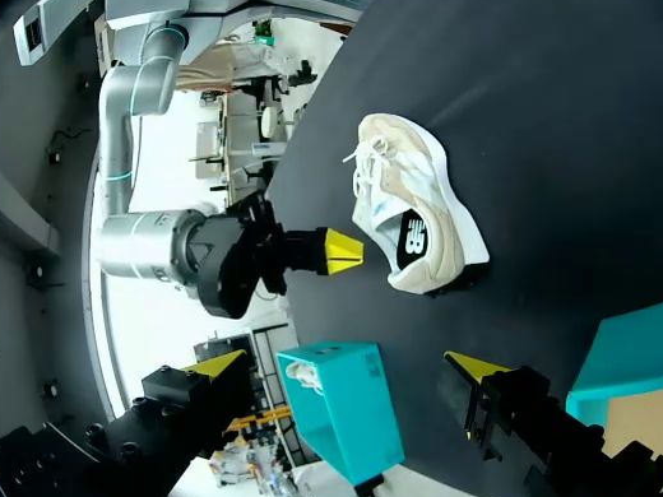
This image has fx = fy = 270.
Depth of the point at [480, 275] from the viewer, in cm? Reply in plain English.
The distance between the lens and the point at [480, 275] is 30.0 cm.
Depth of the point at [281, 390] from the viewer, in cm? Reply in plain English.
The distance between the lens and the point at [281, 390] is 297.0 cm.
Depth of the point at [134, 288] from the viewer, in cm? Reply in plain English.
The distance between the lens and the point at [134, 288] is 261.6 cm.
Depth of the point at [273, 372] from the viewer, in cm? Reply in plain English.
The distance between the lens and the point at [273, 372] is 300.9 cm.
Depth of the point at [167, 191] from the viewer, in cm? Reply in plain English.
The distance between the lens and the point at [167, 191] is 312.9 cm.
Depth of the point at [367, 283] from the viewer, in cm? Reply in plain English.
The distance between the lens and the point at [367, 283] is 53.2 cm.
